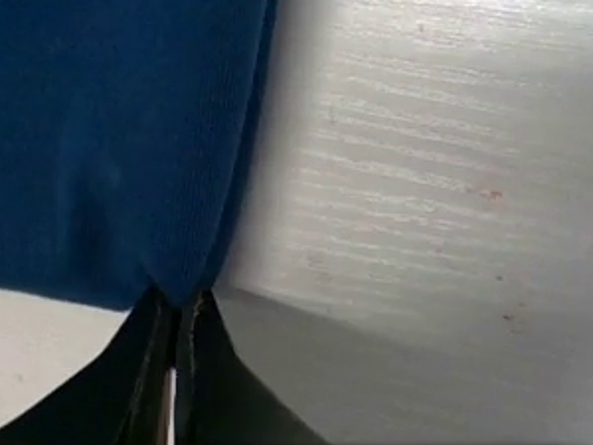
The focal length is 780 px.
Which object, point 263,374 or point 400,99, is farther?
point 263,374

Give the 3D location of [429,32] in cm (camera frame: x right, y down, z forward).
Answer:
(2.1, -3.1, 12.7)

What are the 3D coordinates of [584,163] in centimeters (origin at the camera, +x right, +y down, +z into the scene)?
(4.4, -0.9, 12.4)

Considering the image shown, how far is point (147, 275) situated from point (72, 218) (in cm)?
2.1

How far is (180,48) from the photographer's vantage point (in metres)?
0.140

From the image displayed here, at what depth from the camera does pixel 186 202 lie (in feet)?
0.477

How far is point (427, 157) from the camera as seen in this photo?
0.132 metres

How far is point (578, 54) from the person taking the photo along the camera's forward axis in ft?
0.397

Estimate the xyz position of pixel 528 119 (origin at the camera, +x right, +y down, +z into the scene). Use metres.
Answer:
(0.036, -0.016, 0.125)

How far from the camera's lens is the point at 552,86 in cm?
12.3

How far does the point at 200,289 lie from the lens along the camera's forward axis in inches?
5.70

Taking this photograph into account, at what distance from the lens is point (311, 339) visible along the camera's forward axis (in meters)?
0.146

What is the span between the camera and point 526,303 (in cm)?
13.2

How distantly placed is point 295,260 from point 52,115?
58 millimetres

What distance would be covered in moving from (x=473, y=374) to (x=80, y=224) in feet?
0.267

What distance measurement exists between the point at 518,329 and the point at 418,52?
49 millimetres

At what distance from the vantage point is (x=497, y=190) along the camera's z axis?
0.129m

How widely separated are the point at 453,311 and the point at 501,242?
0.015m

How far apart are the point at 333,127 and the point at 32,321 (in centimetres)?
8.2

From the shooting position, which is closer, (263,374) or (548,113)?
(548,113)
